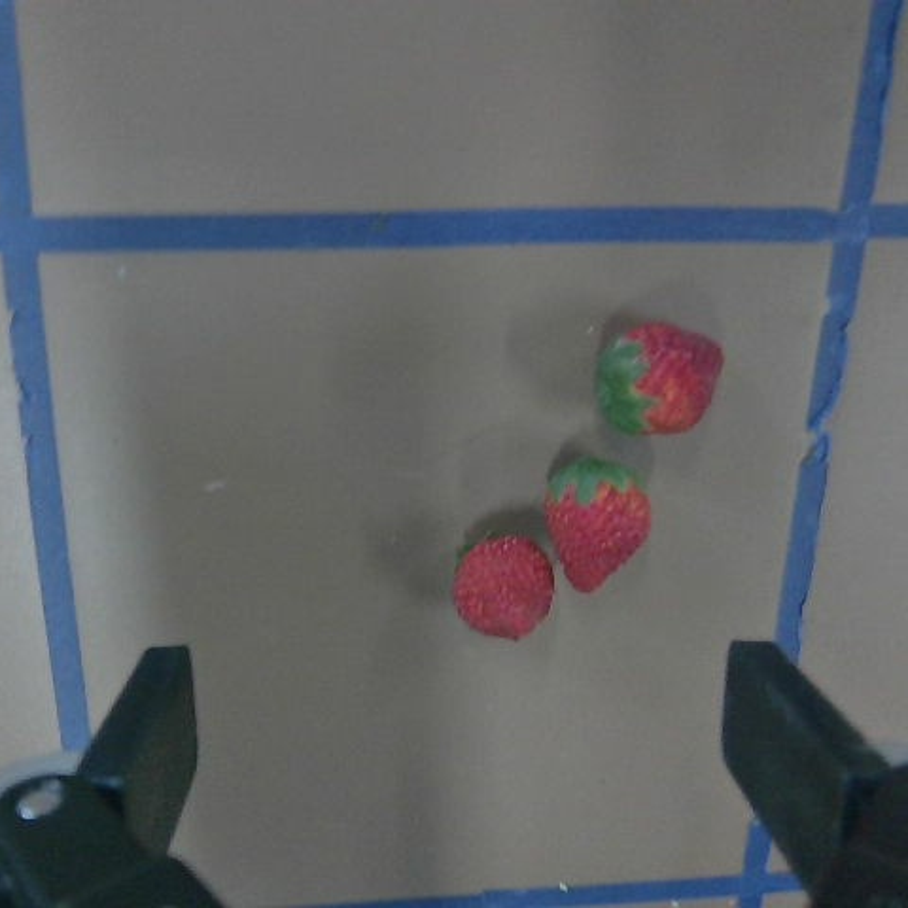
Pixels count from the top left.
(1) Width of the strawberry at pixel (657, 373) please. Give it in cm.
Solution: 3.1 cm or so.
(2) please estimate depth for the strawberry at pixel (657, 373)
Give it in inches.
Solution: The depth is 9.4 in.
